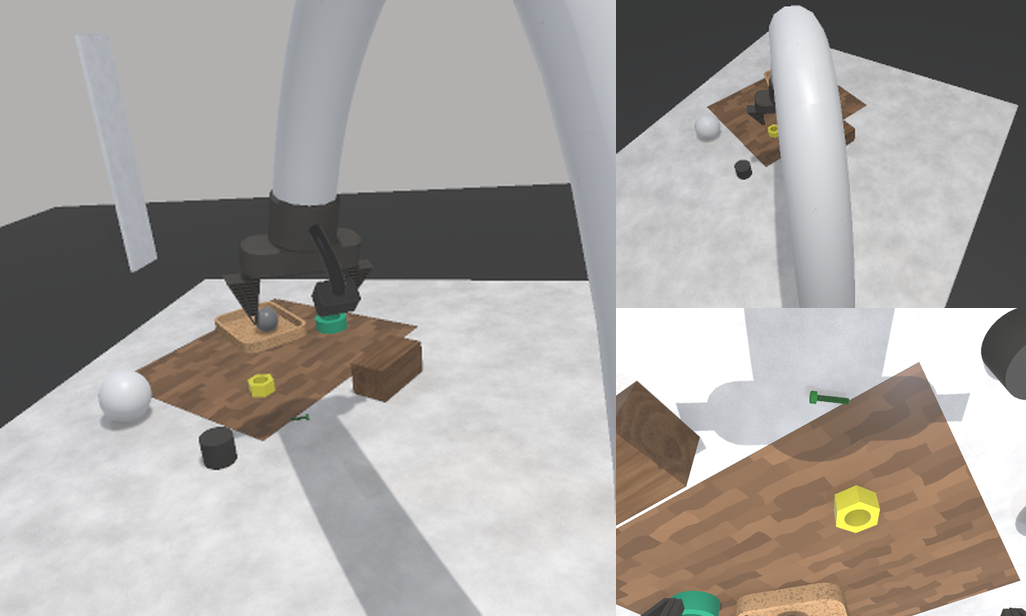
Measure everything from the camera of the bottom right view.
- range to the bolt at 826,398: 0.217 meters
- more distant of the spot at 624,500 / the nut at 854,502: the nut at 854,502
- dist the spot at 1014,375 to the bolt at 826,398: 0.100 meters
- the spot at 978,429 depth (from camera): 0.249 meters
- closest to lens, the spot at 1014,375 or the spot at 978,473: the spot at 1014,375
